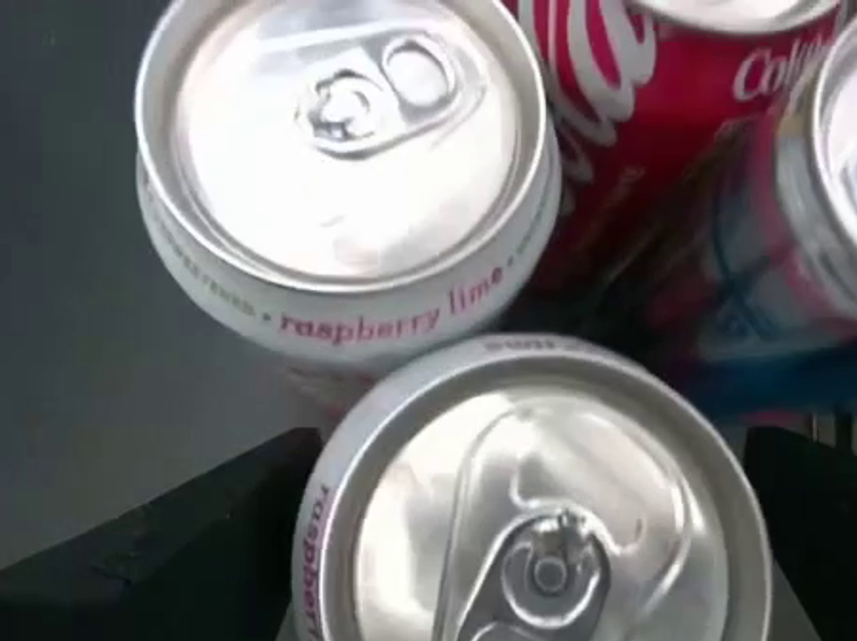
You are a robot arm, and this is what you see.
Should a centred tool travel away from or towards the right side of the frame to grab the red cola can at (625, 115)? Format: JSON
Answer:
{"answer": "towards"}
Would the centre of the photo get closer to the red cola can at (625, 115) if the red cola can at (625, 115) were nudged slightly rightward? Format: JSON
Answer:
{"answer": "no"}
